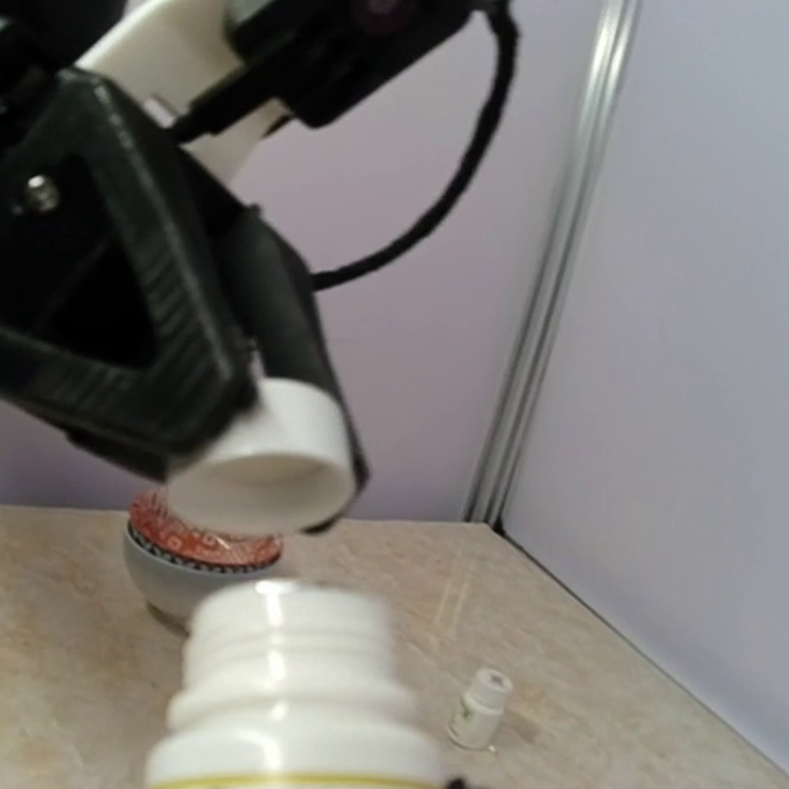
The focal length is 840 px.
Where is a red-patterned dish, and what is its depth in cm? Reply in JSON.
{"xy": [167, 531], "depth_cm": 61.9}
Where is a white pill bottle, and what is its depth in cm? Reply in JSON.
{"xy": [295, 700], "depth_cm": 8.2}
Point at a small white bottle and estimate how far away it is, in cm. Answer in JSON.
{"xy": [481, 707], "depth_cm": 52.9}
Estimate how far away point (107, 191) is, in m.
0.140
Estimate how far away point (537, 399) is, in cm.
94.3
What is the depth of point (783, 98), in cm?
65.8
